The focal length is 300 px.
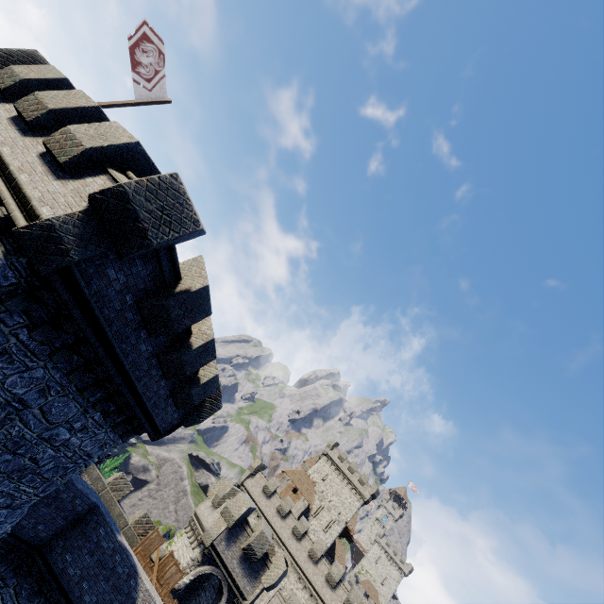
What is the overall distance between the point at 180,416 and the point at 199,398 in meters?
1.90

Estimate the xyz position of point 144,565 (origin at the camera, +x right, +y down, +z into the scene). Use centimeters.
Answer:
(-958, 1608, 1841)

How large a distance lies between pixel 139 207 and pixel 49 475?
10420 millimetres

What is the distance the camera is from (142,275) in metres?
7.28

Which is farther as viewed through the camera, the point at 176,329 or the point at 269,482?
the point at 269,482

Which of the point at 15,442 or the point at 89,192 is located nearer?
the point at 89,192

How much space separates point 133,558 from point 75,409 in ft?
40.8

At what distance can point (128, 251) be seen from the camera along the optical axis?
6.25m

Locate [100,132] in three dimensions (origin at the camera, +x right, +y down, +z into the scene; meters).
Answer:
(-4.99, -4.19, 7.48)

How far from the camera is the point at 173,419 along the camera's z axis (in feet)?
42.6

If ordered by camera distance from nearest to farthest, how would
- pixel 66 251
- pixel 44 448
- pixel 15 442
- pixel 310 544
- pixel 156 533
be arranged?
pixel 66 251, pixel 15 442, pixel 44 448, pixel 156 533, pixel 310 544

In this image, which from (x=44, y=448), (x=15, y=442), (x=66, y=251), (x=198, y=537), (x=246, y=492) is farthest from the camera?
(x=246, y=492)

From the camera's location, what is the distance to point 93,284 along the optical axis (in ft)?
21.6

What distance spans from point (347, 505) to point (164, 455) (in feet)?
169

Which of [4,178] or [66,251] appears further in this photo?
[4,178]

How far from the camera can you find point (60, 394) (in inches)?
335

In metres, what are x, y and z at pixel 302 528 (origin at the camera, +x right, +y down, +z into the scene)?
(0.06, 28.56, 38.00)

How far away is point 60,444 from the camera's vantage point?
980 cm

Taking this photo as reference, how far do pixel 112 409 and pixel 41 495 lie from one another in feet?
13.9

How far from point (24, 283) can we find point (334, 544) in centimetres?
6922

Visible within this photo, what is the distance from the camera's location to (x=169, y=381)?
10969 millimetres

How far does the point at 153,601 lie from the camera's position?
1566 centimetres

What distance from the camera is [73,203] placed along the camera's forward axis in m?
6.27
